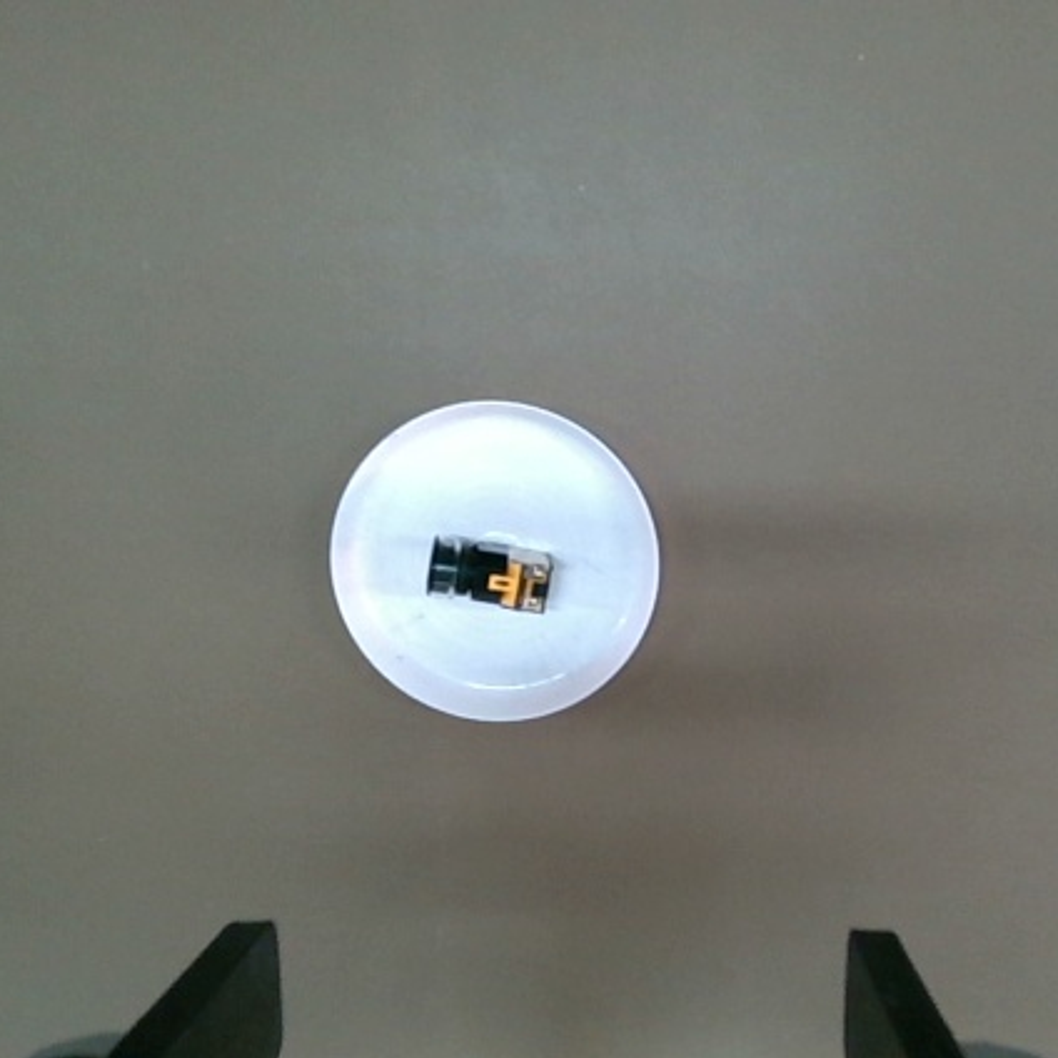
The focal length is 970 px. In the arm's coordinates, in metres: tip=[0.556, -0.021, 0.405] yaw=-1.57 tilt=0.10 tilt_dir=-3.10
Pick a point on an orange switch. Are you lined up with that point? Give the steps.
Orange switch: at (492, 582)
Where the gripper would land: (606, 553)
Offset right in the picture ≈ -0.061 m
Offset up in the picture ≈ -0.010 m
Picture right, in the arm's axes = (cos(yaw), sin(yaw)) = (cos(-1.57), sin(-1.57)) = (0.001, -1.000)
Picture up, in the arm's axes = (-sin(yaw), cos(yaw)) = (1.000, 0.001)
Move = offset right * picture right + offset up * picture up = -0.061 * (0.001, -1.000) + (-0.010) * (1.000, 0.001) = (-0.010, 0.061) m
Goal = tip + move = (0.556, -0.021) + (-0.010, 0.061) = (0.546, 0.040) m
Distance to move = sqrt((-0.010)^2 + 0.061^2) = 0.062 m
Lined up (within 0.02 m)? 0.062 >= 0.02, so no
